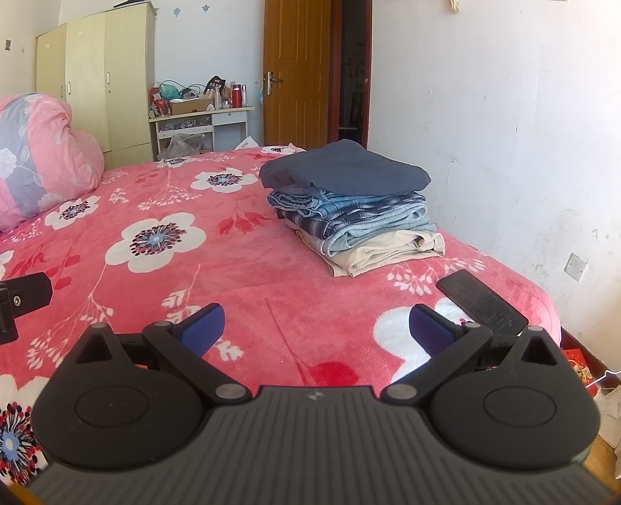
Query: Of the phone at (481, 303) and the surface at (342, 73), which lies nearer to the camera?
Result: the phone at (481, 303)
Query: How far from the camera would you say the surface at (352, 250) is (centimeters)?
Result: 44.6 centimeters
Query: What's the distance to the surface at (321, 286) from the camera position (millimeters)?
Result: 445 millimeters
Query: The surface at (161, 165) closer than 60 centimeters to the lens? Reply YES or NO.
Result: NO
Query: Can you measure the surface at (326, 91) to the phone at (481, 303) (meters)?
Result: 2.685 meters
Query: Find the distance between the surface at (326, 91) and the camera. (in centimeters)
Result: 257.9 centimeters
